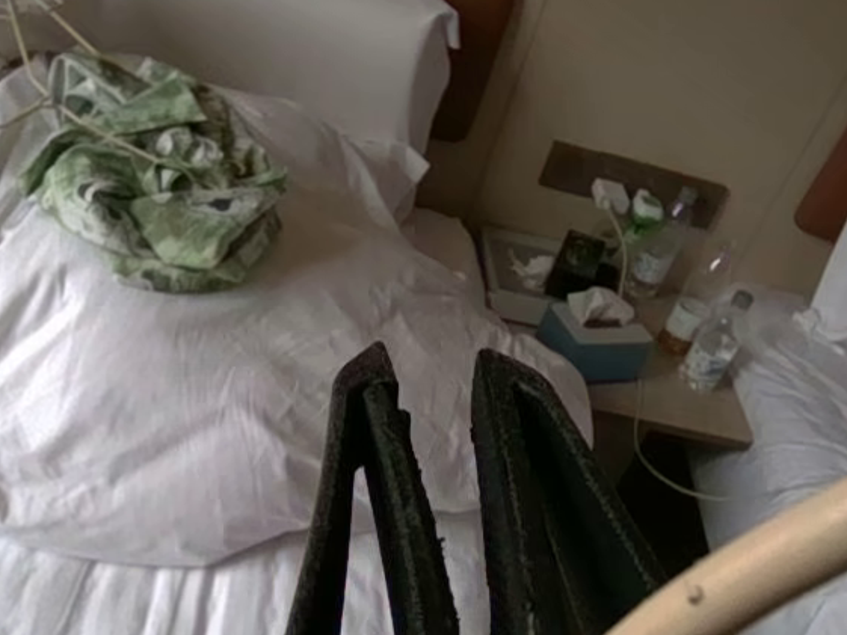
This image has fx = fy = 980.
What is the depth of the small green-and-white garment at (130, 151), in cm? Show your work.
Physical size ≈ 29.1 cm
Endpoints: (47, 74), (253, 264)
Apparent size = √((253 - 47)² + (264 - 74)²) = 280 px
Distance = focal length × physical size / apparent size = 980 × 29.1 / 280 = 101.8 cm
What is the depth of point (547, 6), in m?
1.579
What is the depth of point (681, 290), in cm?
187.3
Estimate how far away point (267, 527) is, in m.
1.053
